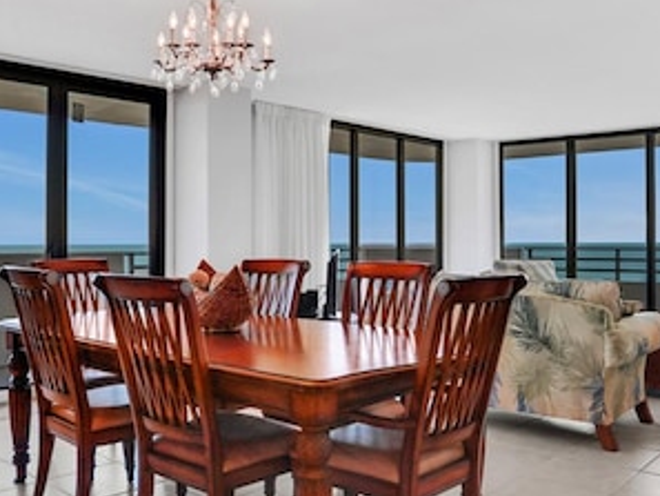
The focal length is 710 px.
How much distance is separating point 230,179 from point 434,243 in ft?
12.7

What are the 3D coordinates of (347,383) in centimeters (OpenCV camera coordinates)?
(4, 36, 191)

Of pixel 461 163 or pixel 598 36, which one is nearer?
pixel 598 36

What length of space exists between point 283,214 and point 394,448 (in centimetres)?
443

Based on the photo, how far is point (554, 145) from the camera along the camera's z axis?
336 inches

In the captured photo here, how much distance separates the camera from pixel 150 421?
226 centimetres

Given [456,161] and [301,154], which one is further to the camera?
[456,161]

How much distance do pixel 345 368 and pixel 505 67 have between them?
374 cm

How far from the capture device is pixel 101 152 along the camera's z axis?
597cm

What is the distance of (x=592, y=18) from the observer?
4.01 meters

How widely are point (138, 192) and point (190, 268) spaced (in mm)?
767

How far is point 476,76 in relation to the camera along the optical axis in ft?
17.8

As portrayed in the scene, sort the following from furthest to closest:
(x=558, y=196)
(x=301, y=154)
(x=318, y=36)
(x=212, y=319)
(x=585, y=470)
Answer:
(x=558, y=196)
(x=301, y=154)
(x=318, y=36)
(x=585, y=470)
(x=212, y=319)

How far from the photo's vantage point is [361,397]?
198cm

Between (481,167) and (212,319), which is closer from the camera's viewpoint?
(212,319)

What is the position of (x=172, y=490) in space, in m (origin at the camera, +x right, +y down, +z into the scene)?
(-0.70, 1.06, 3.10)

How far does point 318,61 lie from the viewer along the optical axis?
4919 millimetres

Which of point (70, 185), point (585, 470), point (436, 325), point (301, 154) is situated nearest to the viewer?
point (436, 325)

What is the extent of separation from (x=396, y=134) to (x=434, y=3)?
442 cm

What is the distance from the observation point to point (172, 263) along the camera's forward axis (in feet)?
18.9

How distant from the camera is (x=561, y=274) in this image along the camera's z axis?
862cm

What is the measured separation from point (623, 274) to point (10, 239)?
656 cm

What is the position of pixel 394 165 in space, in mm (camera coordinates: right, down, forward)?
(733, -956, 8213)
